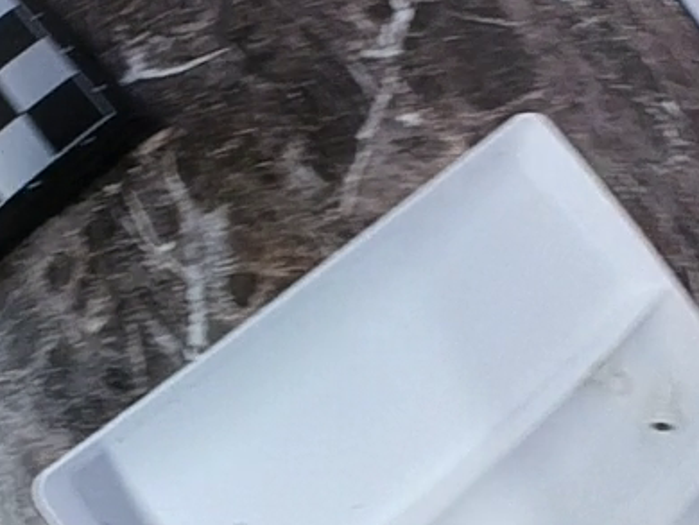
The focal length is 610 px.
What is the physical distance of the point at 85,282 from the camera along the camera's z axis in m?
0.26

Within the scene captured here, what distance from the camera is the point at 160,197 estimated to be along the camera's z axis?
27.1 cm

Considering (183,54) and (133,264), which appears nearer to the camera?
(133,264)

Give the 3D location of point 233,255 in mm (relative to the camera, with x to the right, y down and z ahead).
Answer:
(-51, -3, 268)

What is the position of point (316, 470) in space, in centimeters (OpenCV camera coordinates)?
(-1.3, 8.6, 24.6)

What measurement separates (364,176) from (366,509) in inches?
5.89

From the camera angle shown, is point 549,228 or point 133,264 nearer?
point 133,264

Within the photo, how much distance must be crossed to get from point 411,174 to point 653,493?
0.639ft

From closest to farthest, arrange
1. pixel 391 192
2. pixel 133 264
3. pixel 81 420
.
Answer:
pixel 81 420
pixel 133 264
pixel 391 192

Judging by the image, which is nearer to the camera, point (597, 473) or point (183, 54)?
point (597, 473)

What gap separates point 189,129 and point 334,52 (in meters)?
0.08

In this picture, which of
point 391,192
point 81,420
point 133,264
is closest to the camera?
point 81,420

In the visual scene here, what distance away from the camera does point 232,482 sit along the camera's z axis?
0.786 ft

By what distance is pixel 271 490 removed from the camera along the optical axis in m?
0.24

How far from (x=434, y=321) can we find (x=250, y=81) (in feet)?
0.48

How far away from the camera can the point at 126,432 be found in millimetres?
239

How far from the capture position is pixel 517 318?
0.27 m

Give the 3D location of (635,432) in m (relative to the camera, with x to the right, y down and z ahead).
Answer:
(0.138, 0.080, 0.266)

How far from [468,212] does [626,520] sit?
16.6 cm

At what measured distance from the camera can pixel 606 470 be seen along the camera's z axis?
0.26m

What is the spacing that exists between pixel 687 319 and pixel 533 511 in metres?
0.11

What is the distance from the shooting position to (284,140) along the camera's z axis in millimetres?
286

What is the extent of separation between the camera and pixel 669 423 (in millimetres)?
267
